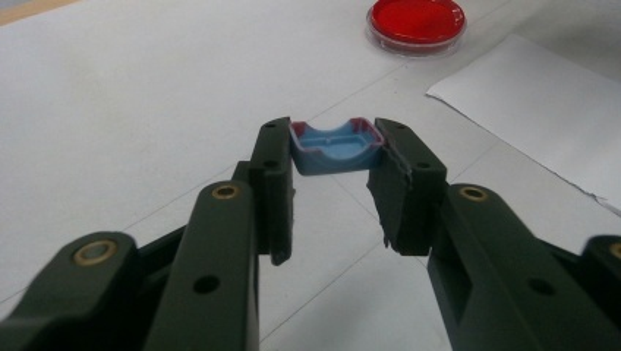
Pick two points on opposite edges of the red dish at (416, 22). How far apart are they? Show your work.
Actual size: about 7.3 cm
Opposite edges: (371, 27), (465, 27)
Size in pixels = 465 - 371 = 94 px
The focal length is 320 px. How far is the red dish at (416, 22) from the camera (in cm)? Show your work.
Depth = focal length * actual size / size in pixels = 320 * 7.3 / 94 = 24.9 cm
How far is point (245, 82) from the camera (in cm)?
23.9
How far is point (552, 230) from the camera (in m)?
0.161
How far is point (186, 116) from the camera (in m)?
0.220
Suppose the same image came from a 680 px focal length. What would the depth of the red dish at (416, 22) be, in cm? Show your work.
Depth = focal length * actual size / size in pixels = 680 * 7.3 / 94 = 52.8 cm
